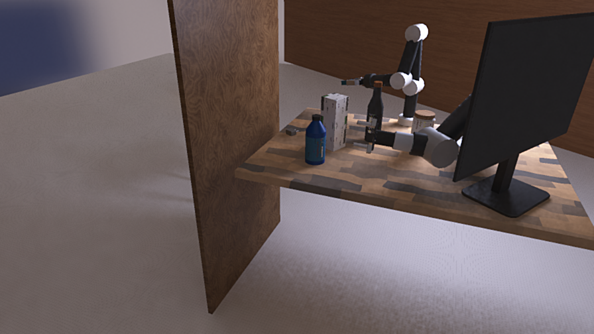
Please compute the straight-line distance between the monitor at [522, 103] and the surface at [158, 329].

About 152 centimetres.

What is the distance between the camera and the bottle at [374, 111]?

About 141 centimetres.

Of the two, the box at [335, 119] and the monitor at [522, 103], which is closest to the camera?

The monitor.

